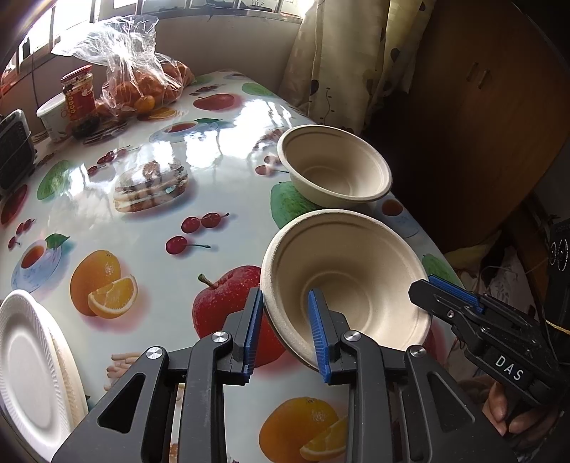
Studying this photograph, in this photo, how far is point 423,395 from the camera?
0.043 meters

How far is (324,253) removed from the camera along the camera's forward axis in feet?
0.581

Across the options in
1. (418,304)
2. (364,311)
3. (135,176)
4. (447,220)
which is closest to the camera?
(418,304)

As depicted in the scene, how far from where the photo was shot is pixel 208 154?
10.17 inches

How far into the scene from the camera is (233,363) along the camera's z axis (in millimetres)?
69

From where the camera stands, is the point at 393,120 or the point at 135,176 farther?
the point at 393,120

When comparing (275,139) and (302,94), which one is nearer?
(275,139)

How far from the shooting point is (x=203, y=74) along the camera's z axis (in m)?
0.469

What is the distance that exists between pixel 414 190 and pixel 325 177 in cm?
72.2

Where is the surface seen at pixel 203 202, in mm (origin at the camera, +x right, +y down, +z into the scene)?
(-83, -38, 214)

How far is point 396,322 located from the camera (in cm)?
14.5

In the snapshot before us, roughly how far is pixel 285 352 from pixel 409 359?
0.364 feet

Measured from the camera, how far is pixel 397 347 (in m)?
0.126

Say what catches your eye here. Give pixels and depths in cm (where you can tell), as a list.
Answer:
- red-lidded jar [78, 93]
- small black appliance [14, 150]
- fruit-print tablecloth [142, 199]: 19.9 cm
- white cup [53, 114]

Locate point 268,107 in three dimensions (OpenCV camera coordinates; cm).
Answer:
(-2.8, -24.5, 35.5)

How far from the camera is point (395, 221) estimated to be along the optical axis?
0.251 metres

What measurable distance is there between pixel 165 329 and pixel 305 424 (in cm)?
12.9

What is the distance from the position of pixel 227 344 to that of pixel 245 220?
0.151 m
